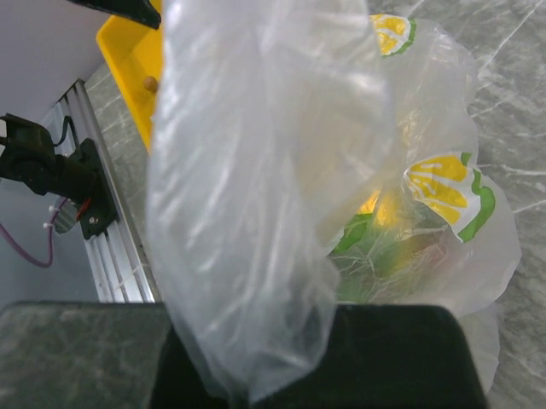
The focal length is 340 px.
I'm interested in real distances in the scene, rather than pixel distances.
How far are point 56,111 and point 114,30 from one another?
9.67 inches

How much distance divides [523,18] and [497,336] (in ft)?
0.97

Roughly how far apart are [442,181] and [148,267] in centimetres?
39.7

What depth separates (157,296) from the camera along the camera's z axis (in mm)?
435

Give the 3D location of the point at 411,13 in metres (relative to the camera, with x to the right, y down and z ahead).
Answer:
(0.151, -0.218, 0.380)

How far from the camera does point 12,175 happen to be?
0.45 meters

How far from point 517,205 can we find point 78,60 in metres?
0.80

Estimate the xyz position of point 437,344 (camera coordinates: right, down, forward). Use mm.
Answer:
(15, 13, 31)

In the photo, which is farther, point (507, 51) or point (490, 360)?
point (507, 51)

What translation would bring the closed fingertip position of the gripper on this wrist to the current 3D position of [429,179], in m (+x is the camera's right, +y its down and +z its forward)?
(0.088, -0.031, 0.035)

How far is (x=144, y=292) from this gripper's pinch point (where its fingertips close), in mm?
357

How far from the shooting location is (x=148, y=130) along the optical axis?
452 millimetres

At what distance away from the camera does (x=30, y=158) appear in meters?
0.45

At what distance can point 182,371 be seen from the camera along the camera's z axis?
0.120 feet

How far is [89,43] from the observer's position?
675 mm

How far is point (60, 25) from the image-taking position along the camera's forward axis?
2.068 feet

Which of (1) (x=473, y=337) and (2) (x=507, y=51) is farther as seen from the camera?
(2) (x=507, y=51)

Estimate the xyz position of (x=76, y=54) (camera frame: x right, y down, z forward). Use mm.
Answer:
(-416, -304, 679)

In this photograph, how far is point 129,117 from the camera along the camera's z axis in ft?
1.93

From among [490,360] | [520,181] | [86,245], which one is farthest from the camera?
[86,245]

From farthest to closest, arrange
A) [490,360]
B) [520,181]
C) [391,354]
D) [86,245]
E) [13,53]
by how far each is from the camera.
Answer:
[13,53] → [86,245] → [520,181] → [490,360] → [391,354]

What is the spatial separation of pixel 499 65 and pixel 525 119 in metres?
0.06

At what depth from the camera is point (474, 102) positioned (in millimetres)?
318

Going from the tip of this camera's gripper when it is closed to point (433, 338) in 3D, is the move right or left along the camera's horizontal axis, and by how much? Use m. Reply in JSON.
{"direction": "right", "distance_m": 0.020}

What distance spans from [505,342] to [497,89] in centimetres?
22.4

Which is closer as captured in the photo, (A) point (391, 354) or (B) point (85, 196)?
(A) point (391, 354)

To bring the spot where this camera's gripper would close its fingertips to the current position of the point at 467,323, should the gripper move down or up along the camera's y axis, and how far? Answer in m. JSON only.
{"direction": "down", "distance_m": 0.076}
